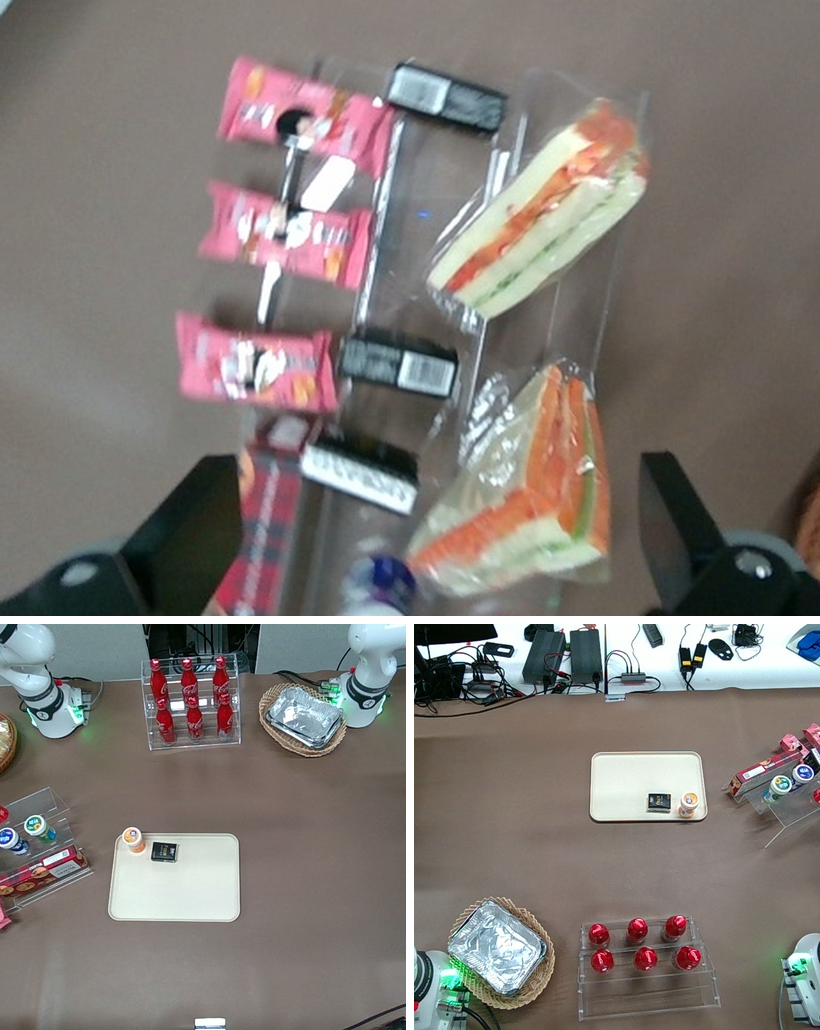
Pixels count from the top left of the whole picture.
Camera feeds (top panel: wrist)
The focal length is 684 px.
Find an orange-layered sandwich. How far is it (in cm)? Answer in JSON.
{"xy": [527, 487], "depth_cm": 32.4}
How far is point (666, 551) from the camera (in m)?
0.115
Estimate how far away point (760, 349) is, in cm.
58.3
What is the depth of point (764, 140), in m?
0.580
